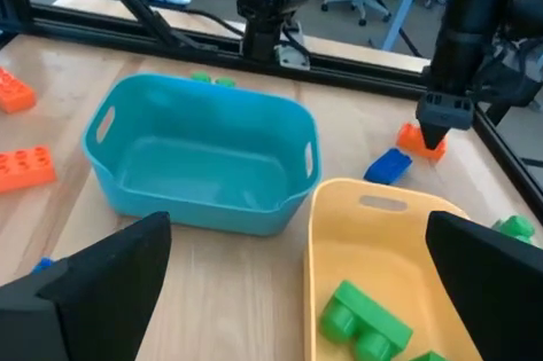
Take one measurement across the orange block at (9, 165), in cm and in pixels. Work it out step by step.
Physical span ≈ 3.5 cm
Opposite edges: (7, 153), (15, 189)
Span in the image = √((15 − 7)² + (189 − 153)²) = 37 px
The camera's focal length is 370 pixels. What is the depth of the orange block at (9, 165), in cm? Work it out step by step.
Depth = focal length × physical span ÷ span in the image = 370 × 3.5 ÷ 37 = 35.0 cm
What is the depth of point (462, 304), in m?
0.09
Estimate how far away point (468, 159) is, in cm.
52.4
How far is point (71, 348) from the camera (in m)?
0.06
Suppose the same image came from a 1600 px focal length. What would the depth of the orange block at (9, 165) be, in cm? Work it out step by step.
Depth = focal length × physical span ÷ span in the image = 1600 × 3.5 ÷ 37 = 151.4 cm
